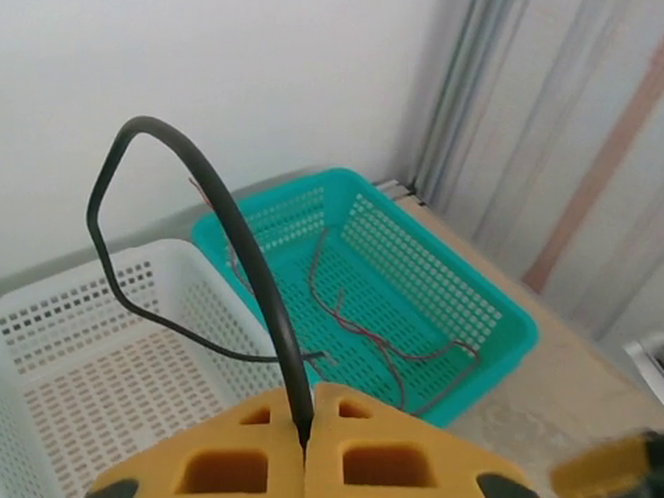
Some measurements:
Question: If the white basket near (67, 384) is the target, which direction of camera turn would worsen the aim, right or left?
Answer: right

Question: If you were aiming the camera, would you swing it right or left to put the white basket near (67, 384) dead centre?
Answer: left

